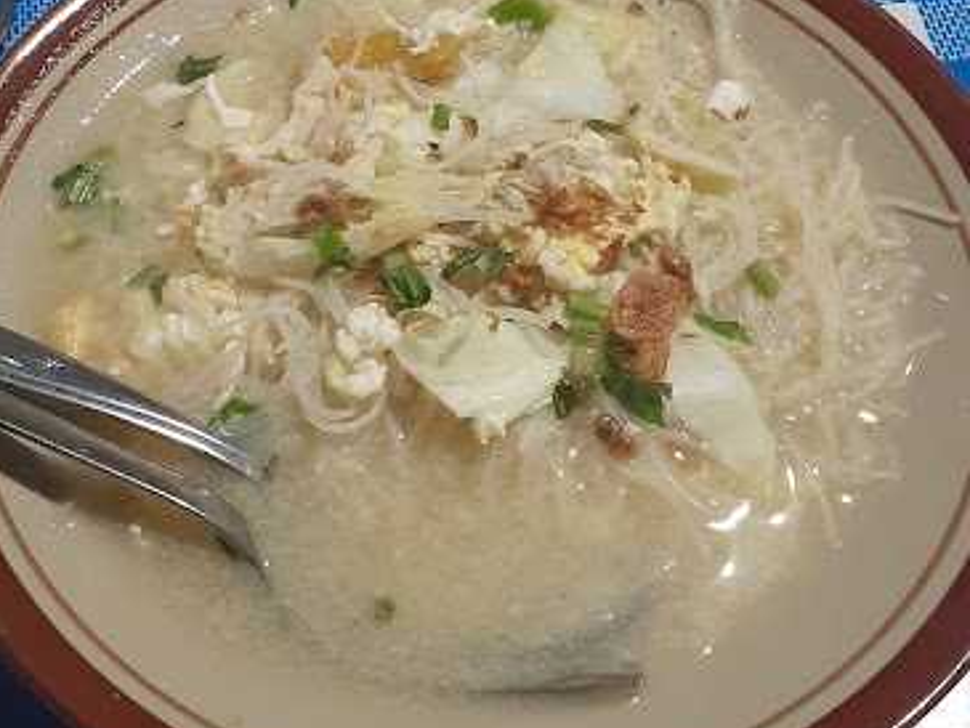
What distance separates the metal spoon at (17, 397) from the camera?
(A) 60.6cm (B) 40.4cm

(B)

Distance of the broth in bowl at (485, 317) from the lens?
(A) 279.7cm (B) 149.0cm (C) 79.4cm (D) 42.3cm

(D)

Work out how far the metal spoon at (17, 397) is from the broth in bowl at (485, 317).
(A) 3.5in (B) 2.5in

(A)

